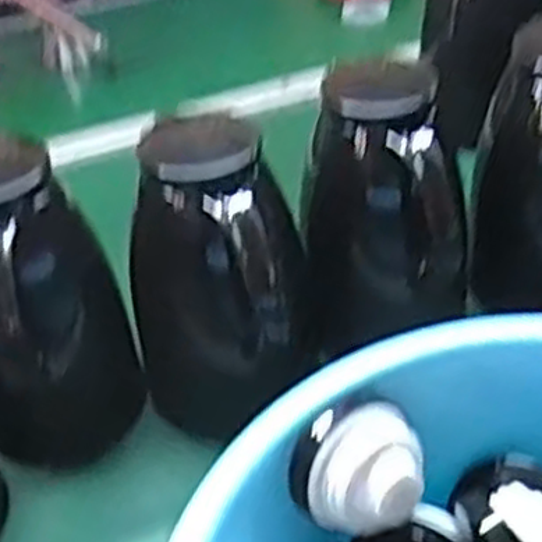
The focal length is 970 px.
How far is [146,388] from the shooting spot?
2.341 feet

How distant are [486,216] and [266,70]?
495 millimetres

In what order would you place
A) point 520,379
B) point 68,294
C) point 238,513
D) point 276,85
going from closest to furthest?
point 238,513 → point 520,379 → point 68,294 → point 276,85

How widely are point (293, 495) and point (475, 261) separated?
0.292 metres

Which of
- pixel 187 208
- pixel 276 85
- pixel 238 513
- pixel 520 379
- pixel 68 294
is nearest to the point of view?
pixel 238 513

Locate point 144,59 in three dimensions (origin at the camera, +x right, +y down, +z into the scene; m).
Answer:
(-0.147, -0.246, 1.140)

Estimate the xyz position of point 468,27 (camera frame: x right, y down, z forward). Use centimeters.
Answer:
(18.1, -22.2, 88.9)

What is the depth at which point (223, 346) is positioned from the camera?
26.40 inches

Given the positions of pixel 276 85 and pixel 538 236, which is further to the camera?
pixel 276 85

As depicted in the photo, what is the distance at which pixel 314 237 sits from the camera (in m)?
0.716

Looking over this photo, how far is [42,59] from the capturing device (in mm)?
1103

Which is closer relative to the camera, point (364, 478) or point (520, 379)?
point (364, 478)

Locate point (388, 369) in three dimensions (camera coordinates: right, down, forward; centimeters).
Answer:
(6.5, 5.5, 54.0)

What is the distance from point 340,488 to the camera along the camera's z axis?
0.505m

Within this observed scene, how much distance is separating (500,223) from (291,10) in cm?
58.0

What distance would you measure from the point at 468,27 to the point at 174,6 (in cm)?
45.0

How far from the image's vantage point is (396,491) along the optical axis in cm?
50.6

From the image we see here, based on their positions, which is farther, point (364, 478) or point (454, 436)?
point (454, 436)

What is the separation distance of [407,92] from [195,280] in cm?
18.6

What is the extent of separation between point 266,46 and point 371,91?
55.0 cm

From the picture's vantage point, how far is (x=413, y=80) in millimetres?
646

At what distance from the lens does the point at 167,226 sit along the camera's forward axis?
62.4cm

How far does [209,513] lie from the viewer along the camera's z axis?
48.1cm
